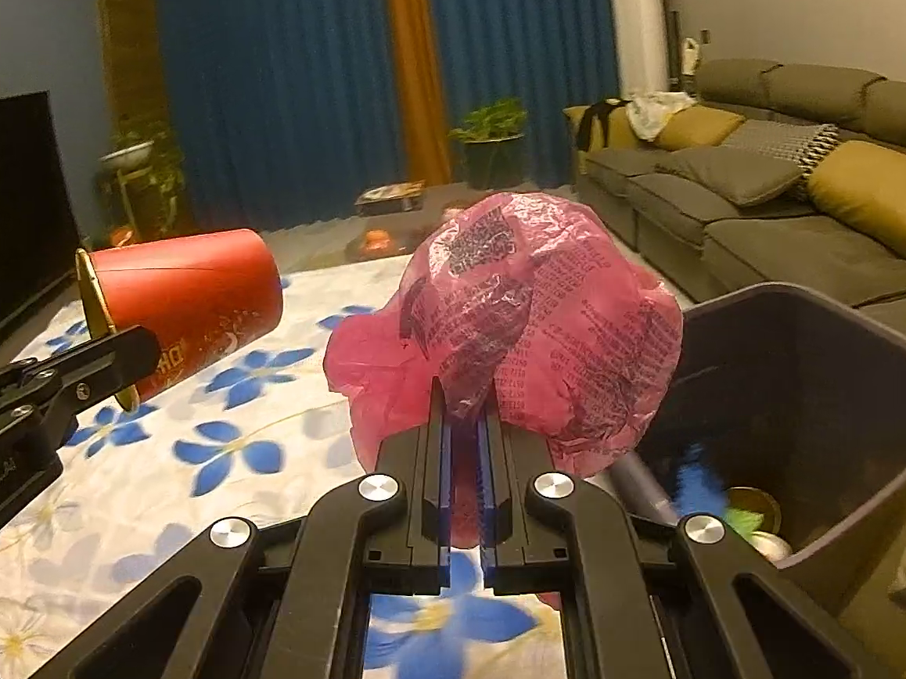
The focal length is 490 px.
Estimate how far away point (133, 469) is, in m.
0.310
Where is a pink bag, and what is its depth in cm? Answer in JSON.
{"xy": [526, 327], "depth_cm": 10.6}
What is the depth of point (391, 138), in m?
3.151
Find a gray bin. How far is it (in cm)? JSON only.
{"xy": [856, 391], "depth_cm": 26.7}
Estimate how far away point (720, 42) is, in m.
2.380
